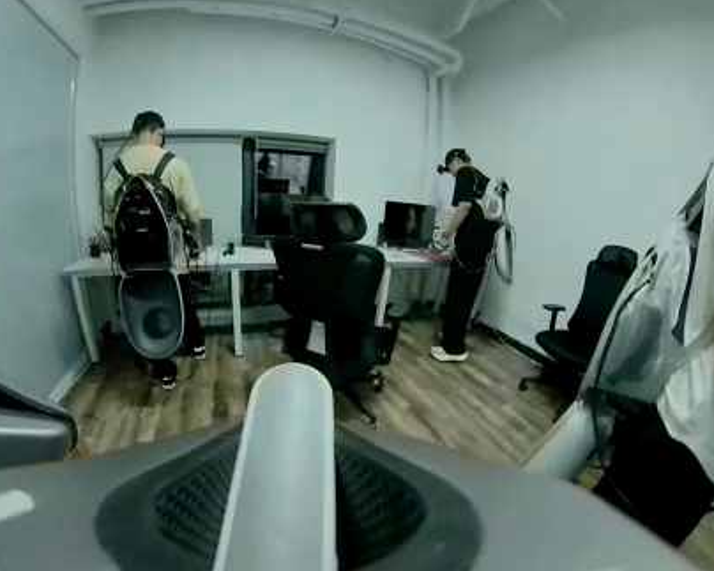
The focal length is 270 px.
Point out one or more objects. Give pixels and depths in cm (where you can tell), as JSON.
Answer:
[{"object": "walls", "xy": [575, 103]}, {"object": "handle", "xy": [276, 545]}, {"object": "backpack", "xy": [144, 227]}, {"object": "office chair", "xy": [333, 287], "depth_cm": 108.0}]

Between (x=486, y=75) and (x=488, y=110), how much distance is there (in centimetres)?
39.9

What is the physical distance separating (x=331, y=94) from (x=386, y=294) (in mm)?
1960

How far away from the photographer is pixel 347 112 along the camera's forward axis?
2409 millimetres

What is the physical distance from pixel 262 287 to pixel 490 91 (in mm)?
3258

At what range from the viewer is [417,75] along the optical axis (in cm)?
265.9

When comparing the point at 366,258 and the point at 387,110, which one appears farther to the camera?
the point at 387,110

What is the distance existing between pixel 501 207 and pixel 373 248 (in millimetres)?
1429

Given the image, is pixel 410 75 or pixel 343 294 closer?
pixel 343 294

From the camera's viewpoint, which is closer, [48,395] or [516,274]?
[48,395]

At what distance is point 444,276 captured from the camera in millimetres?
3384

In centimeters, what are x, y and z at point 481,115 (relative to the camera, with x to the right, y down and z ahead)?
(139.3, -176.6, 258.9)

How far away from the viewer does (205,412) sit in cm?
126.8

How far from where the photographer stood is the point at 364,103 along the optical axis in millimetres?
2465

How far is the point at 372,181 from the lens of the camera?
106.66 inches

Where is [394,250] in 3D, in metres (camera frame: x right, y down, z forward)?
(0.389, -0.356, 2.756)

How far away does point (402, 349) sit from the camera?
2.379 m

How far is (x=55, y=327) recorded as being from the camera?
1.013m
